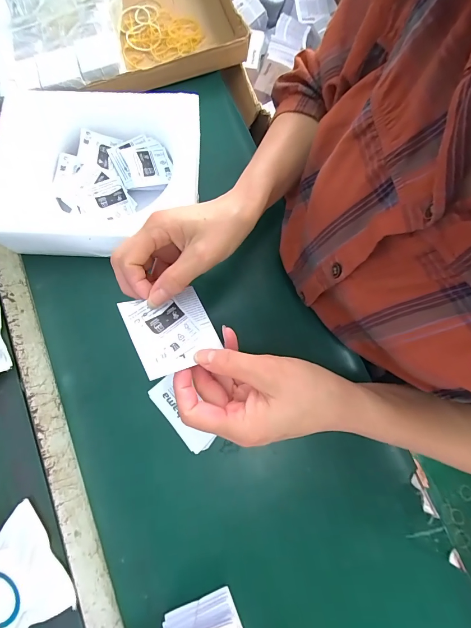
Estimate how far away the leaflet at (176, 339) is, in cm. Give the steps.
Edges: (133, 300), (166, 375)
Actual span ≈ 7.0 cm
Span in the image = √((166 − 133)² + (375 − 300)²) = 82 px
Focal length ≈ 320 px
Depth = focal length × actual span / span in the image = 320 × 7.0 / 82 = 27.3 cm
